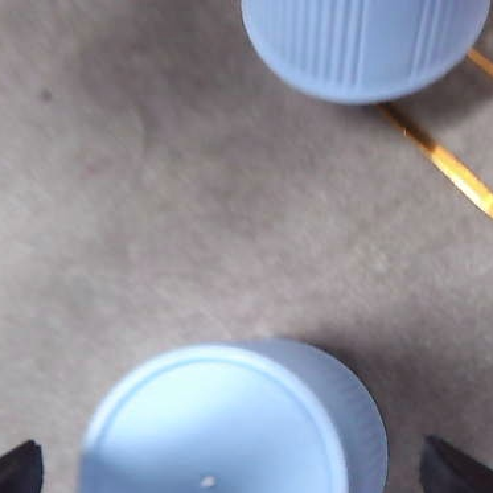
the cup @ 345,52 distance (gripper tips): 0.124 m
